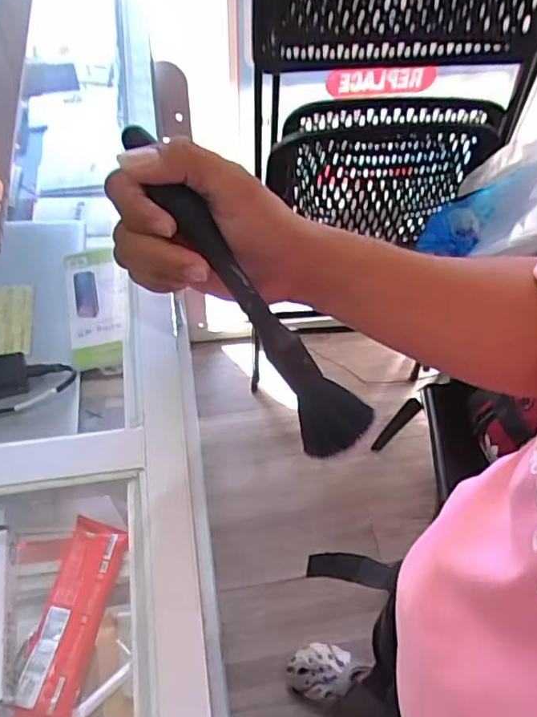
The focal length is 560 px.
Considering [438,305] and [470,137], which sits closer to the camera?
[438,305]

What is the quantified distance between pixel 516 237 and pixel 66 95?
29.13 inches

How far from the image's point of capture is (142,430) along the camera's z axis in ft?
1.147

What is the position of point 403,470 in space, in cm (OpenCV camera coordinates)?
(37.0, 30.6, 153.6)

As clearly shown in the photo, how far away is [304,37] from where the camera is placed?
0.913 m

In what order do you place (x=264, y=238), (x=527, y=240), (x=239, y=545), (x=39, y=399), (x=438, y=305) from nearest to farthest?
(x=264, y=238) < (x=438, y=305) < (x=39, y=399) < (x=527, y=240) < (x=239, y=545)

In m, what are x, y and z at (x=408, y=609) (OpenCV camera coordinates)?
(0.097, 0.175, 0.391)

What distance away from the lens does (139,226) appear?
304 millimetres

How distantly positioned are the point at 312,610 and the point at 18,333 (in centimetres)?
100.4

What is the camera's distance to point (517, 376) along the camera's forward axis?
0.410 meters

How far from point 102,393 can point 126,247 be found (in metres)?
0.336

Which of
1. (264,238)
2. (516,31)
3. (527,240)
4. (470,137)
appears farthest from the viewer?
(470,137)

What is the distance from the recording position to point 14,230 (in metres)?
0.707

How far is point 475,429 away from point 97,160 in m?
0.833

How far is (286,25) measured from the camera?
2.823 feet

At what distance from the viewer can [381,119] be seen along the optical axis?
1.051 metres

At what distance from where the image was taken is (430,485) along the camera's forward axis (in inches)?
59.35

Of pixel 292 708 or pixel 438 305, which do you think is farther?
pixel 292 708

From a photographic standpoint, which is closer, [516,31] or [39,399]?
[39,399]

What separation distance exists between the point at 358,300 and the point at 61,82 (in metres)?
0.734

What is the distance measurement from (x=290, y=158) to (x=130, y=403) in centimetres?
82.4

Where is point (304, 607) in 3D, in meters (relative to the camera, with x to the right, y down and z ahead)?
(0.083, 0.583, 1.307)

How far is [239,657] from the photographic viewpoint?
47.59 inches
